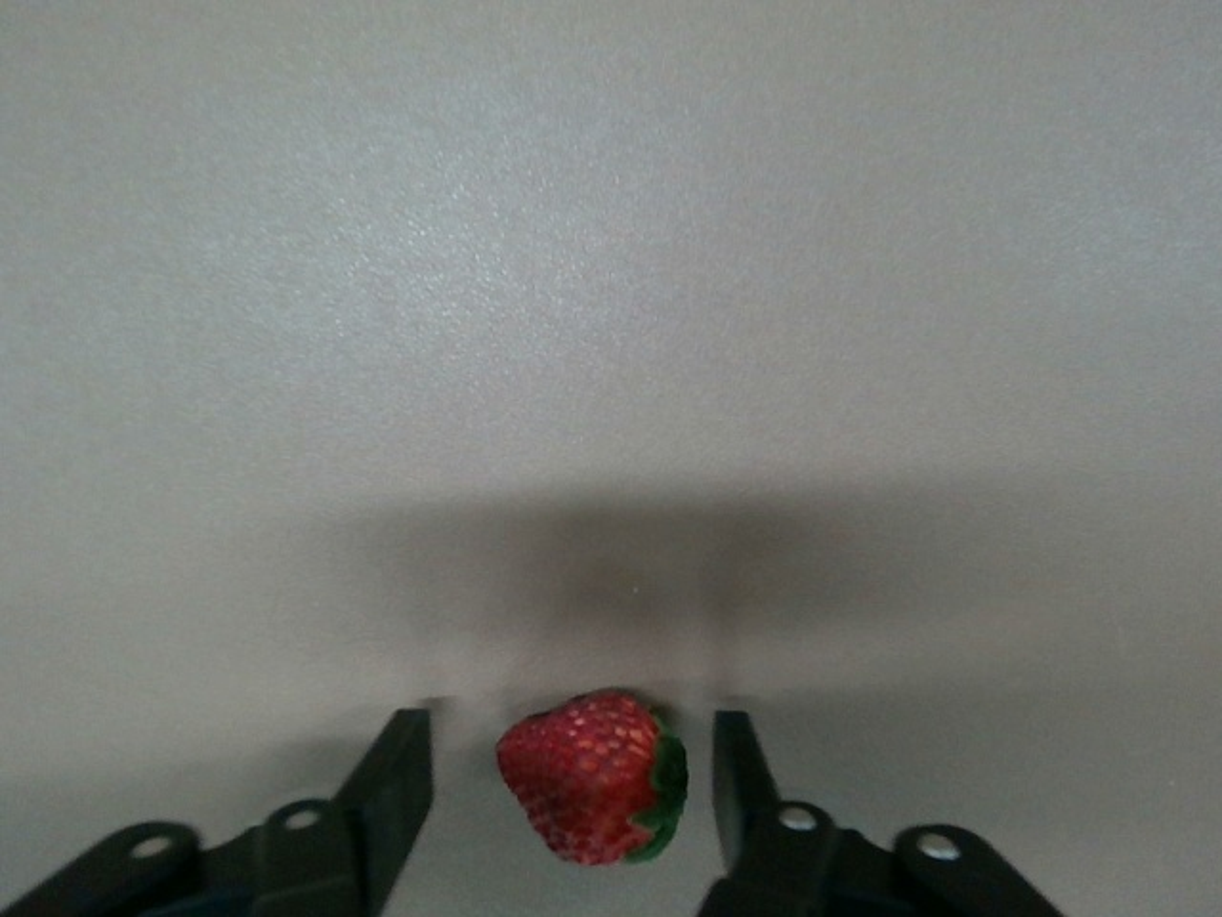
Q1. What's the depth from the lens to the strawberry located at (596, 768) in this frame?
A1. I'd say 13.5 centimetres.

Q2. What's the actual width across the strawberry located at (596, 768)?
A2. Maybe 3.1 centimetres.

